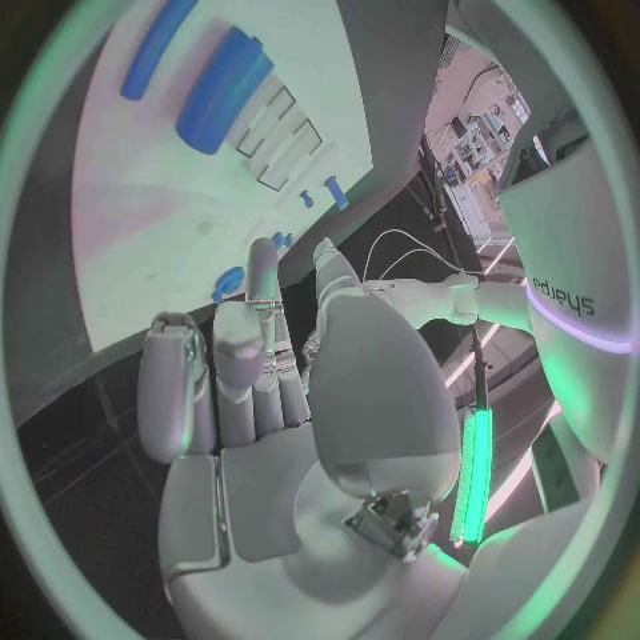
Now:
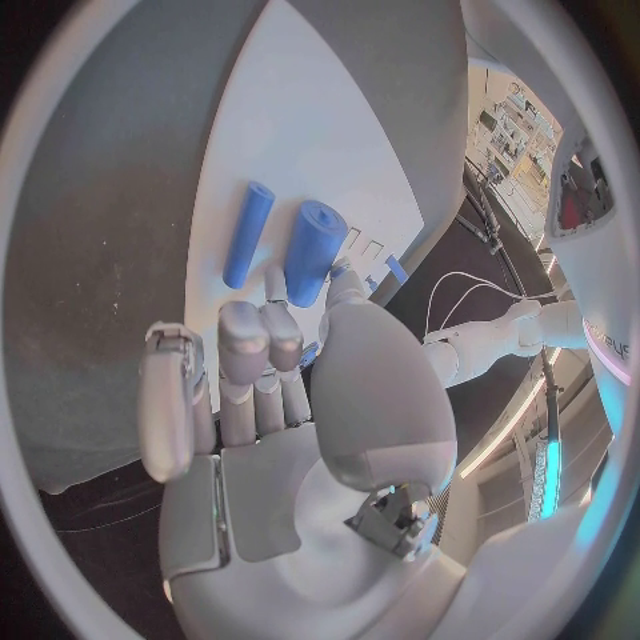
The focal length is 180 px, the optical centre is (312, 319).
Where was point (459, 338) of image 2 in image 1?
[395, 290]
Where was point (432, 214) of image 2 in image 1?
[383, 162]
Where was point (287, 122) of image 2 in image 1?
out of view
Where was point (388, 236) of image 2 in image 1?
[332, 149]
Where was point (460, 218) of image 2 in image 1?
[410, 190]
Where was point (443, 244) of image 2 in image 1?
[389, 210]
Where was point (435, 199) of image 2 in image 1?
[388, 142]
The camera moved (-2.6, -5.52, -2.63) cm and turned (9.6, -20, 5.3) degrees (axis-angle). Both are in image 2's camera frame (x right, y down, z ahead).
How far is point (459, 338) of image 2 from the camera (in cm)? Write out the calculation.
In image 1: (395, 290)
Lens distortion: too large to triangulate
Depth ≈ 32.9 cm
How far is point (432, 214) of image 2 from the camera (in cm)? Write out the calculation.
In image 1: (383, 162)
Lens distortion: too large to triangulate
Depth ≈ 30.2 cm
